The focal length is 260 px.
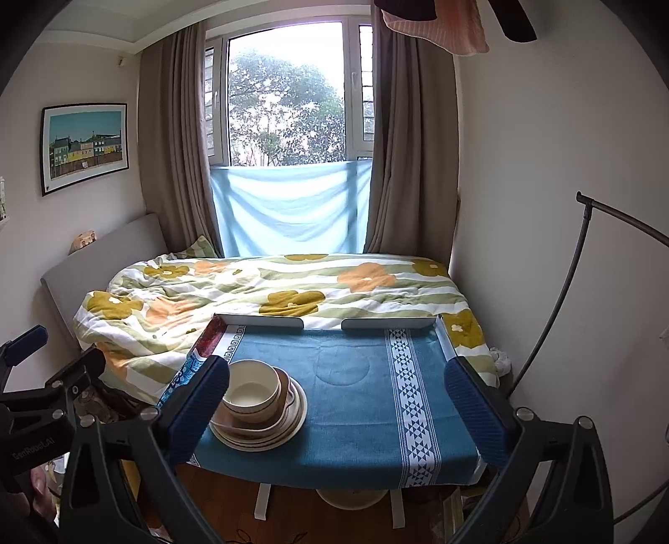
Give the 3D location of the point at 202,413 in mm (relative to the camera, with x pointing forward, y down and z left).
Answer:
(88, 54, 56)

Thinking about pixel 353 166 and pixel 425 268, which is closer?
pixel 425 268

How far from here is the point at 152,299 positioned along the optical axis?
41.79 inches

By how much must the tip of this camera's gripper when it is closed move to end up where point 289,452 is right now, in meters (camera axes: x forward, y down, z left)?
(0.247, 0.255, 0.081)

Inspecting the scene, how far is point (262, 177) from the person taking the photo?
5.401 ft

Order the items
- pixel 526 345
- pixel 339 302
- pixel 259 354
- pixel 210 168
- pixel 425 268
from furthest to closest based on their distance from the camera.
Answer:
pixel 210 168
pixel 425 268
pixel 339 302
pixel 526 345
pixel 259 354

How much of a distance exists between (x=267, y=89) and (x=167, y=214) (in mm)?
1177

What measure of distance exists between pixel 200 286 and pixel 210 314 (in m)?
0.273

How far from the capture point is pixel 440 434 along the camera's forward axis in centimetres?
39.0

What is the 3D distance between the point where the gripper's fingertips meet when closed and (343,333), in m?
0.560

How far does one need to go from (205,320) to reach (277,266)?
54.8cm

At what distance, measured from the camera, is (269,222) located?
178.3 cm

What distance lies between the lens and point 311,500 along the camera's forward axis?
781 millimetres

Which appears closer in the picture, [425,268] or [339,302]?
[339,302]

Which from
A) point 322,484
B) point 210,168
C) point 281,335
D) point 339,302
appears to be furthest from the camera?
point 210,168

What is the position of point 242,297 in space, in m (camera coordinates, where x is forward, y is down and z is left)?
(1.180, 0.056, 0.443)

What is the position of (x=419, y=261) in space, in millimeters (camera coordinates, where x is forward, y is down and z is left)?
(1470, -144, -500)

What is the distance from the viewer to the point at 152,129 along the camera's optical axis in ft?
4.070

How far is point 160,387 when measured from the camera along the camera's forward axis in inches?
28.46

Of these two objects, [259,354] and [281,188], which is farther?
[281,188]

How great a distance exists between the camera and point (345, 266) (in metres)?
1.413

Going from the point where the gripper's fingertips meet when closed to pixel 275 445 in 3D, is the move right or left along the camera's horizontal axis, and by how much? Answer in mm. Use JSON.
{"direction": "left", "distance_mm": 100}

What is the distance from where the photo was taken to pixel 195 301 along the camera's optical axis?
116.2cm

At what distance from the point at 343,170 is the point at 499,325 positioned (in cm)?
133.9

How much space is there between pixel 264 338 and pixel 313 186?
130.1 cm

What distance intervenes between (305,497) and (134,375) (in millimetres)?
833

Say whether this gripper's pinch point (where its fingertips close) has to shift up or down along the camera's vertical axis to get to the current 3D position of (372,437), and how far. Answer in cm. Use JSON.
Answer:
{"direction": "down", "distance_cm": 23.8}
